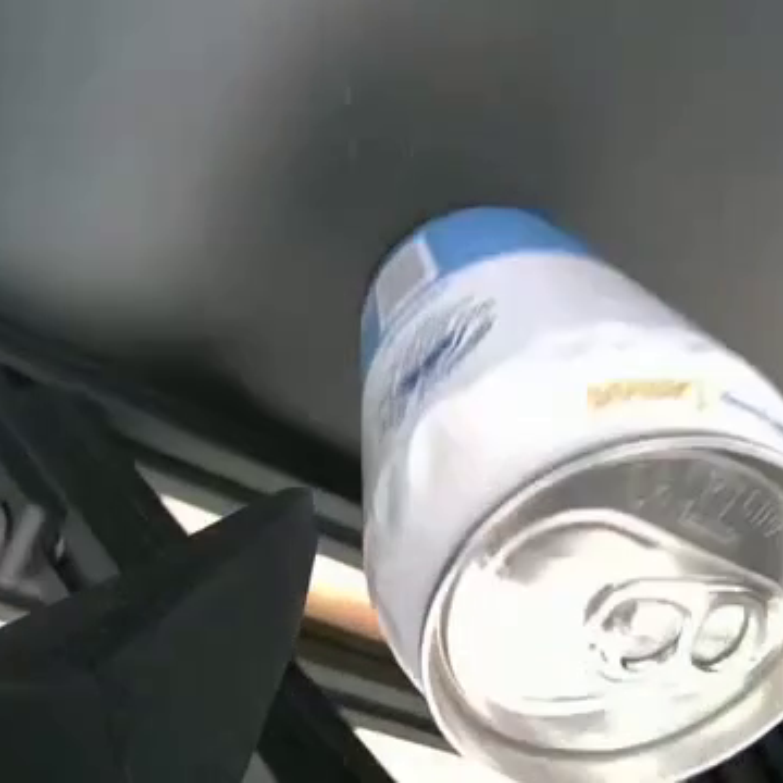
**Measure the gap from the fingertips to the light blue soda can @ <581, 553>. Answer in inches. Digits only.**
1.0

